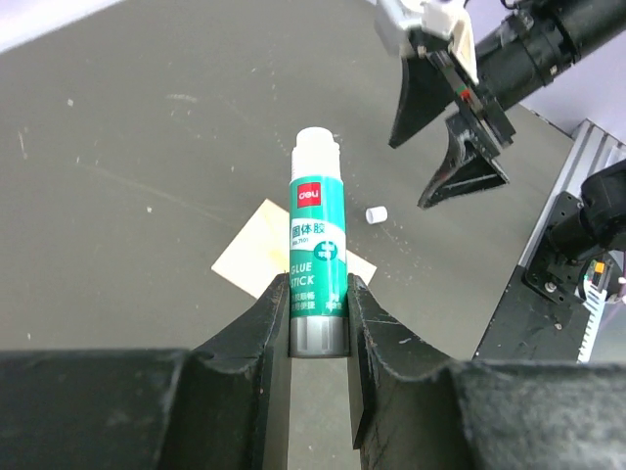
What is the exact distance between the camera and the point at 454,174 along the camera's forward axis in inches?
12.58

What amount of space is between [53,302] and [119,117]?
245mm

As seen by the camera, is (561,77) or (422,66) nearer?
(422,66)

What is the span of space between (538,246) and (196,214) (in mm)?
466

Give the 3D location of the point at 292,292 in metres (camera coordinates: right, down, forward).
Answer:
(-0.008, 0.019, 0.128)

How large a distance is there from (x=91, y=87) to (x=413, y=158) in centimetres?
45.5

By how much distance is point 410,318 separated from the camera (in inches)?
17.83

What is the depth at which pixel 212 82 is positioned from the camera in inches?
21.61

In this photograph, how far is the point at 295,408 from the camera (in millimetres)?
381

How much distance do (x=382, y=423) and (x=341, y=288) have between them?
0.062m

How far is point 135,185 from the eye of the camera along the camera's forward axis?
45.0 cm

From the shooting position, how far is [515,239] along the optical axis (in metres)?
0.547

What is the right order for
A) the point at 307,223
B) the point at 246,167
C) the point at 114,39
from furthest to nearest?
the point at 114,39 > the point at 246,167 > the point at 307,223

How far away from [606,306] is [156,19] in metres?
0.785

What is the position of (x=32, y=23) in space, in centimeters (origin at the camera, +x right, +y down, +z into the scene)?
(-39.5, -29.4, 52.4)

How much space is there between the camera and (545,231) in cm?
55.4

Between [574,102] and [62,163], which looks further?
[574,102]

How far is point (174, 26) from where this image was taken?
0.584 meters

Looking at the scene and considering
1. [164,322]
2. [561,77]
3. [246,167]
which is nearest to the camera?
[164,322]

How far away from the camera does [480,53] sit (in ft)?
0.925

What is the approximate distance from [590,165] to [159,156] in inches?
27.42

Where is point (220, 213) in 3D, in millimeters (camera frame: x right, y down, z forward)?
(-117, -26, 458)
